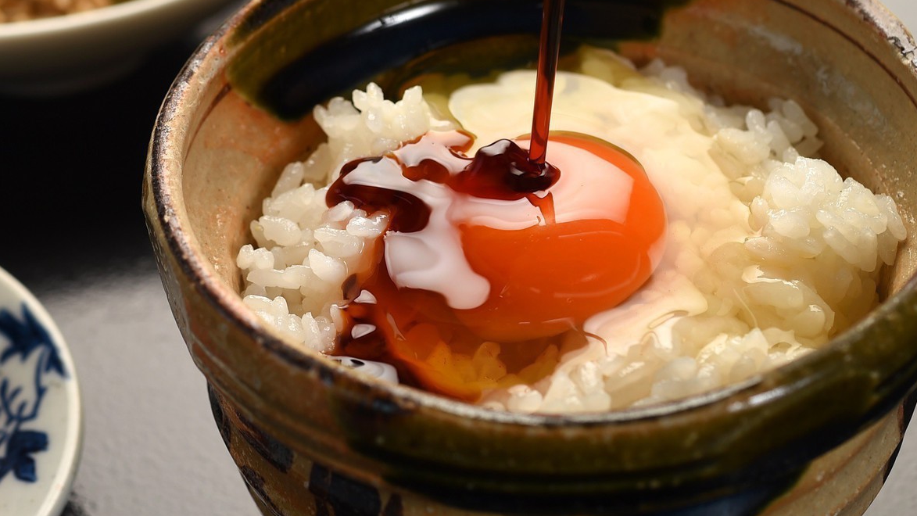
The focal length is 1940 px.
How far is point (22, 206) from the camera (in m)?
0.412
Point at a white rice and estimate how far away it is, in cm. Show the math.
Pixel: (711, 263)
Opposite edges: (261, 216), (894, 249)
Size in the image = sqrt((894 - 261)^2 + (249 - 216)^2) = 634 px
Physical size ≈ 9.5 cm
Depth = focal length * physical size / size in the image = 1940 * 9.5 / 634 = 29.1 cm
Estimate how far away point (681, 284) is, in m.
0.292
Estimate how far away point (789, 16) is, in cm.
29.8
